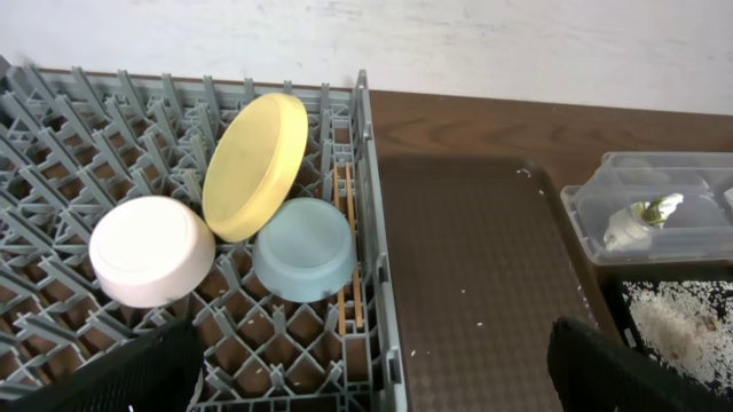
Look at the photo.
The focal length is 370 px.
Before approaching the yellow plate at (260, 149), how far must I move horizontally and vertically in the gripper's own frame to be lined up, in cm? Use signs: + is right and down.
-11.6, 4.8
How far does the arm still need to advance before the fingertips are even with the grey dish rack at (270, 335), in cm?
23.9
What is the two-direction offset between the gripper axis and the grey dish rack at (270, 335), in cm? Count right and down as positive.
-11.0, 24.2
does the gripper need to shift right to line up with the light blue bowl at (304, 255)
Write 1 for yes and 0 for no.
0
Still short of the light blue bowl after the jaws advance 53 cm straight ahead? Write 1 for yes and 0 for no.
0
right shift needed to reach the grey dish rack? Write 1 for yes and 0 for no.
0
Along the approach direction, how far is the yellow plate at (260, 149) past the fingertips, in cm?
31.2
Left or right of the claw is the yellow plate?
left
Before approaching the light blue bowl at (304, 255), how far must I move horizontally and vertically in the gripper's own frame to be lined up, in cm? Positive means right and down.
-6.6, 14.0
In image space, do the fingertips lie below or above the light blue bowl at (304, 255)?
below
